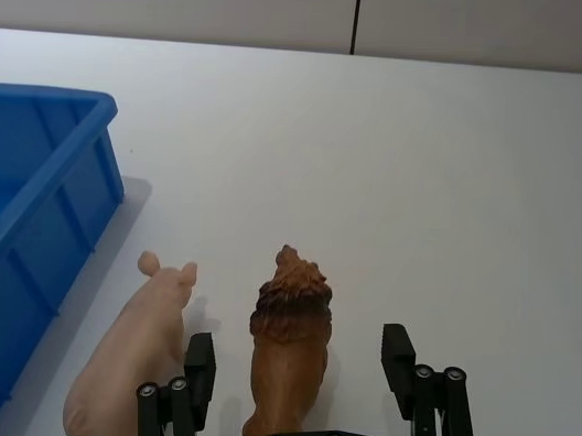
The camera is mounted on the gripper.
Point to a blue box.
(23, 95)
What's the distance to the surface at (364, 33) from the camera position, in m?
0.481 m
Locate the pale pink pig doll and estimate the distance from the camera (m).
(132, 356), 0.168 m
